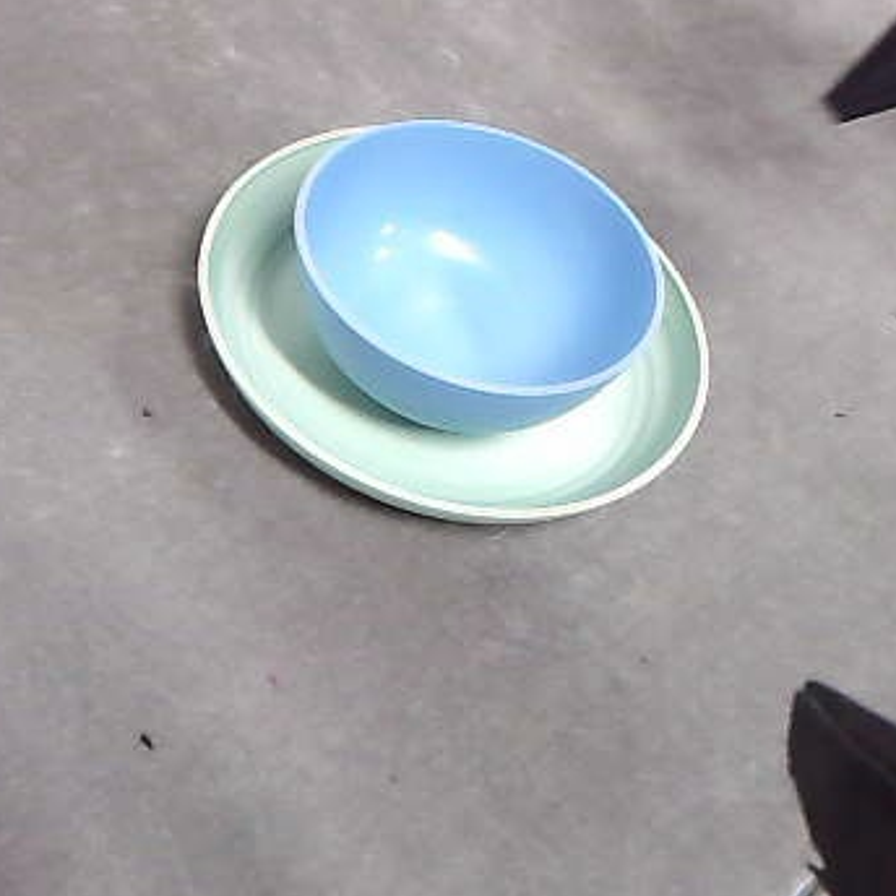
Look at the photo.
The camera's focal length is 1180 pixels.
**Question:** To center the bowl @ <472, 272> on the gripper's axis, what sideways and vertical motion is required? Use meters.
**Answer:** 0.045 m right, 0.033 m down.

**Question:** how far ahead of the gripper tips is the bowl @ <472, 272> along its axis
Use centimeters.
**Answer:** Roughly 36.8 cm.

